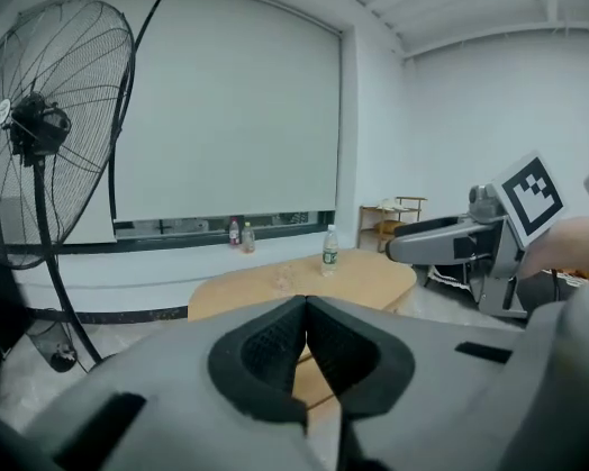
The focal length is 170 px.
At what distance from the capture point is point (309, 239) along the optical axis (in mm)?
1490

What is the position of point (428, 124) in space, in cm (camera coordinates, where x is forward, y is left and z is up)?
(141.9, -160.5, 129.6)

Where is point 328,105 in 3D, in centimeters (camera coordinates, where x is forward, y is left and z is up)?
(126.2, -30.3, 118.5)

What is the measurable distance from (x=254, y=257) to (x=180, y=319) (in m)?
0.654

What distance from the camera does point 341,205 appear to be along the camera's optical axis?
1.569 m

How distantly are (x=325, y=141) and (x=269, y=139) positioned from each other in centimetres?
53.7

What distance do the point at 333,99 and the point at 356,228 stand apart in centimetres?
125.4

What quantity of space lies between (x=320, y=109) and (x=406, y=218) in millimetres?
1580

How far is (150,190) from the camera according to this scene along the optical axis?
0.856 metres

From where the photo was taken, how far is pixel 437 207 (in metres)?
1.590

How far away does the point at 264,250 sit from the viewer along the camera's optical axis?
121.8cm

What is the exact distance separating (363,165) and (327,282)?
3.808 ft

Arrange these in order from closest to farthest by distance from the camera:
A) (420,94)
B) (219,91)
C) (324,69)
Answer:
(219,91) < (324,69) < (420,94)

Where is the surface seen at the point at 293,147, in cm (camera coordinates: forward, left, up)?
(123.2, 1.0, 69.2)

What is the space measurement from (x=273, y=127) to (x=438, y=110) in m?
1.955

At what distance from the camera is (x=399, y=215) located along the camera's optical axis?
1715 millimetres

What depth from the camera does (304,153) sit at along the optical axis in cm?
129.0

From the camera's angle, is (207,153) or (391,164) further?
(391,164)

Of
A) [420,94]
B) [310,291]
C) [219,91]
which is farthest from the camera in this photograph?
[420,94]

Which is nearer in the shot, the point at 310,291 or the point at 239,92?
the point at 310,291

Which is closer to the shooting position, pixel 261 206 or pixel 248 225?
pixel 248 225

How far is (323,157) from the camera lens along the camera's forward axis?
1.389 metres

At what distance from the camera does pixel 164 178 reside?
0.880 m
